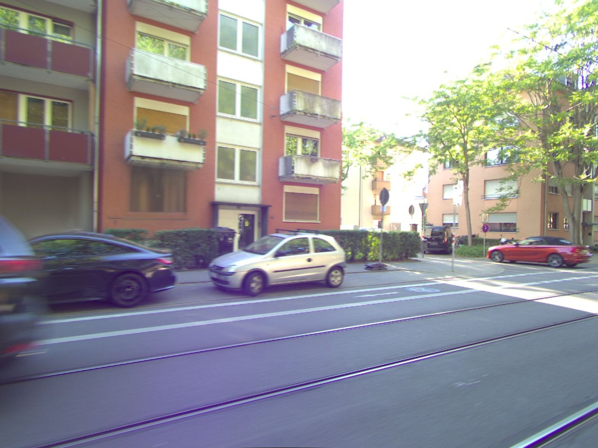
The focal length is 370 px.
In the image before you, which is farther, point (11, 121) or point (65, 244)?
point (11, 121)

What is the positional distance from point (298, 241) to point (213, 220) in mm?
6312

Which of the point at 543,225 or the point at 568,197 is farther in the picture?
the point at 568,197

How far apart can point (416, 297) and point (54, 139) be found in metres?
11.9

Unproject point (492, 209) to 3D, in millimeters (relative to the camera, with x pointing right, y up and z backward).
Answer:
(17437, 1255, -33835)

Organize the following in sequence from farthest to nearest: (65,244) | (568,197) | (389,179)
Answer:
1. (389,179)
2. (568,197)
3. (65,244)

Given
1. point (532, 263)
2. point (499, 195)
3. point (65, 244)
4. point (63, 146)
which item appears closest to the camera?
point (65, 244)

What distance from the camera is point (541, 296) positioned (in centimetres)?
850

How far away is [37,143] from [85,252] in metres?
10.8

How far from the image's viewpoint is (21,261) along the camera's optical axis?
2.88 metres

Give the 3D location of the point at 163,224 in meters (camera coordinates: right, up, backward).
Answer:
(-5.36, -0.03, -14.33)

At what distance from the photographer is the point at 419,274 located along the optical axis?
1236cm

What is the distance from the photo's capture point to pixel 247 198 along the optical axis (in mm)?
16487

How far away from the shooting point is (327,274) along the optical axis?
10018 mm

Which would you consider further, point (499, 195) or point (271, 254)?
point (499, 195)

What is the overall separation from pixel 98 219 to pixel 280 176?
7768 millimetres

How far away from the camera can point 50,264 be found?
2993 millimetres

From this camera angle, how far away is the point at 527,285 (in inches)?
411

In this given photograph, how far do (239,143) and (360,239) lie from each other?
269 inches

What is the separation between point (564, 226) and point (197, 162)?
28.5 metres

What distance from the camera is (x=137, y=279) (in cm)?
731

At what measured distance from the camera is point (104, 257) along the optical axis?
350cm

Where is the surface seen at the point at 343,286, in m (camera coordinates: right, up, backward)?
(1.15, -1.57, -9.58)
